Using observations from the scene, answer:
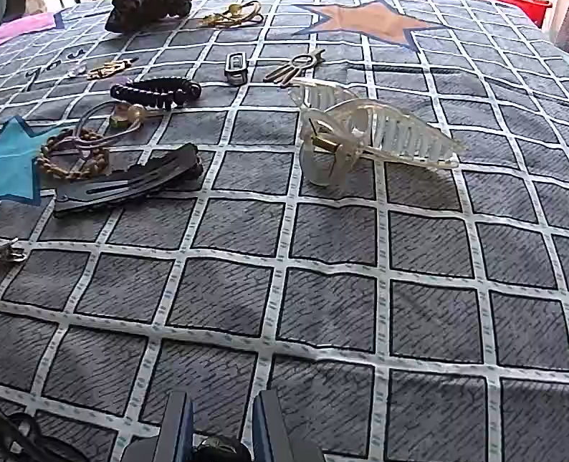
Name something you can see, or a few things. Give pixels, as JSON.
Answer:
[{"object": "black wire clip", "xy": [34, 443]}]

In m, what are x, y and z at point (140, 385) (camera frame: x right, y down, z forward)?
(-0.052, 0.055, 0.146)

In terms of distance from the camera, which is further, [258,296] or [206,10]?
[206,10]

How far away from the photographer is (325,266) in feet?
0.596

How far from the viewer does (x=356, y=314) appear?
6.46 inches

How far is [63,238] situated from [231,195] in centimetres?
8.7

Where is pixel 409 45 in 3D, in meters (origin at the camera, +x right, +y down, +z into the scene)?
(0.108, -0.157, 0.338)

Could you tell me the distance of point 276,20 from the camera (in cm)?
38.6

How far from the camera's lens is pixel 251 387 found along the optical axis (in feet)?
0.477

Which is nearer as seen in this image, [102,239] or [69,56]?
[102,239]

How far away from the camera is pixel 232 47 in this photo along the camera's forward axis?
0.346 meters

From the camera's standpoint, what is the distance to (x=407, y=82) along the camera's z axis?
291 millimetres

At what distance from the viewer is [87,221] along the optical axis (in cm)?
20.7

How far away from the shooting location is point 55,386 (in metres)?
0.144

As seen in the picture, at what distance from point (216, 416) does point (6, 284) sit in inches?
4.90

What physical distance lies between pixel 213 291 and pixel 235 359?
32 millimetres

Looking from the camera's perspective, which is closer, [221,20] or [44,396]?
[44,396]

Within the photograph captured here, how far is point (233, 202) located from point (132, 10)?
0.973 ft
